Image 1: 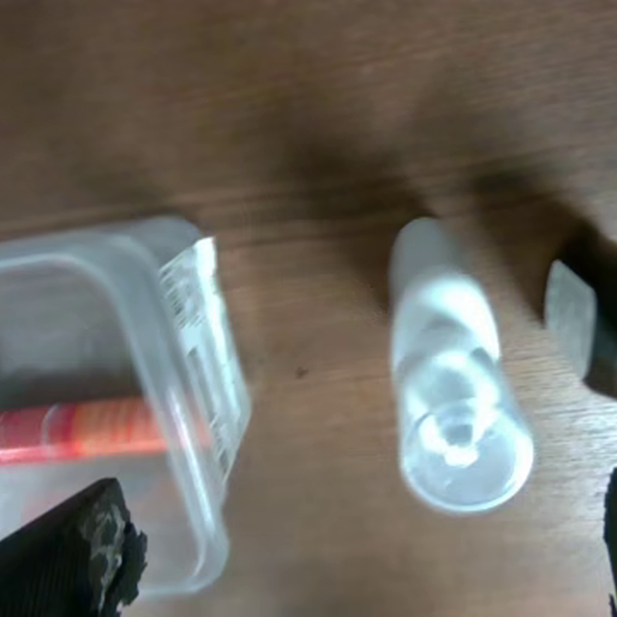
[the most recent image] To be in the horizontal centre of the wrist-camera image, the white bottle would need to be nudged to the left.
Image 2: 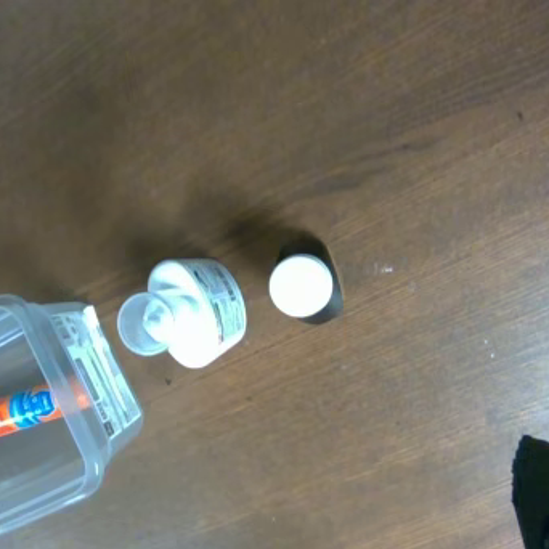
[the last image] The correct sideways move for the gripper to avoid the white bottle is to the right.
